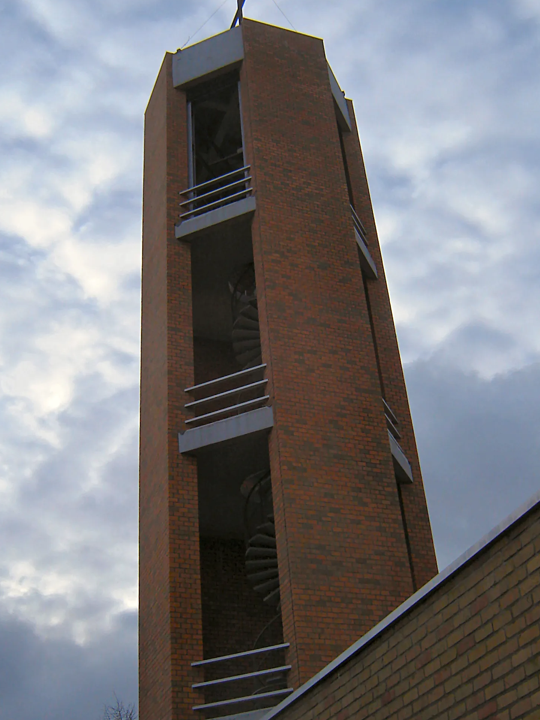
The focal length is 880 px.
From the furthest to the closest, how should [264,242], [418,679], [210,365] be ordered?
[210,365] → [264,242] → [418,679]

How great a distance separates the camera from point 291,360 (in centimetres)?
1202

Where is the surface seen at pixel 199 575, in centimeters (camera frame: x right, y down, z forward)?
(-88, 269, 1099)

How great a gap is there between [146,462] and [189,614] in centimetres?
268

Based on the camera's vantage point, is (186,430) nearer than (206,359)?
Yes

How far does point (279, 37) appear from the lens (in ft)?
52.7

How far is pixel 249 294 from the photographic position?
47.7 ft

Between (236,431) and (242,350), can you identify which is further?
(242,350)

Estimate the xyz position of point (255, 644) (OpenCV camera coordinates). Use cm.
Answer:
(-22, 434, 1343)

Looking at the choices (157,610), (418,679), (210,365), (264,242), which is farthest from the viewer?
(210,365)

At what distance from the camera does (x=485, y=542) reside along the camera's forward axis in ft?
16.2

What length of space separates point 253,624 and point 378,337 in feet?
16.6

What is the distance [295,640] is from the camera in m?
9.77

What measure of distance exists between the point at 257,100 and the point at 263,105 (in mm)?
143

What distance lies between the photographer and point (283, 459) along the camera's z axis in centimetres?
1105

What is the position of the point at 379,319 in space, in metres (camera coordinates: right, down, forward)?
(1.86, -0.69, 15.07)

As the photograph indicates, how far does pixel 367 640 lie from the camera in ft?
19.7

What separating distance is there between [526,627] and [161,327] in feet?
31.0

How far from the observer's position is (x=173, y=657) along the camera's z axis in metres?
10.3

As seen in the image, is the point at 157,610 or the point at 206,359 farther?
the point at 206,359

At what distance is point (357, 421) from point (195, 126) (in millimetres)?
7656

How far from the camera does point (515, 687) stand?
4595mm

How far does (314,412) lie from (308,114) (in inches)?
238
